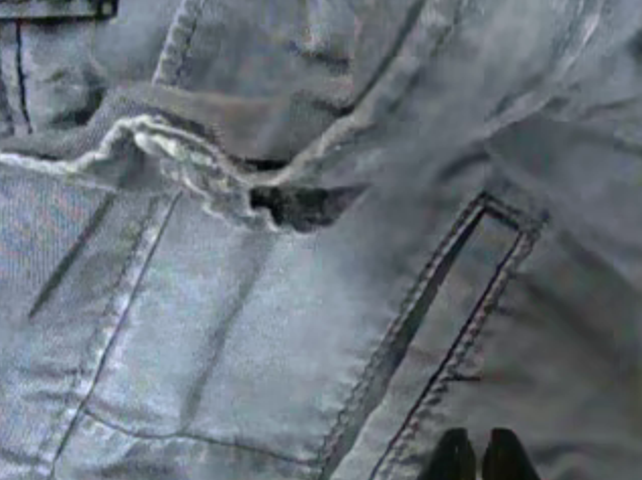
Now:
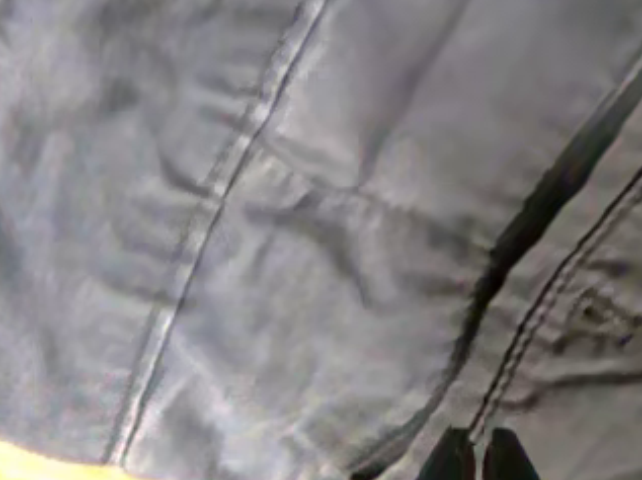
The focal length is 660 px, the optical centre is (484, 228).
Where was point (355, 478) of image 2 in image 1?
out of view
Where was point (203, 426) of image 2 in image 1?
out of view
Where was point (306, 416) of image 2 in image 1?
out of view
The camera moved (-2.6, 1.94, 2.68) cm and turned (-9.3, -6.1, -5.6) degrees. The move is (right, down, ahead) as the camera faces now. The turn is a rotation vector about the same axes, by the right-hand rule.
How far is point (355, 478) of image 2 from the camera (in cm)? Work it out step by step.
Same point in image 1: out of view, so can't triangulate
Depth by eye ≈ 17.0 cm
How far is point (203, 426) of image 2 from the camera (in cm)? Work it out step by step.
Same point in image 1: out of view, so can't triangulate
Depth by eye ≈ 16.3 cm
